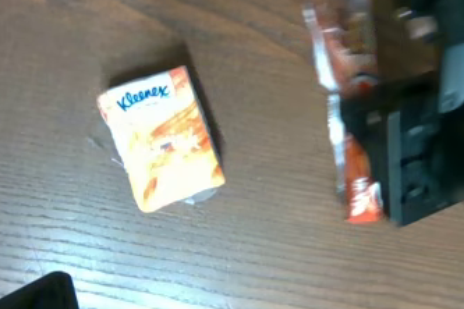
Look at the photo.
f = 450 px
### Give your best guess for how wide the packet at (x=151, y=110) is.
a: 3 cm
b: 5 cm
b: 5 cm

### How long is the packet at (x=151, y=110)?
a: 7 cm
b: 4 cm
a: 7 cm

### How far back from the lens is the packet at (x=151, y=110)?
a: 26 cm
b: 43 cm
a: 26 cm

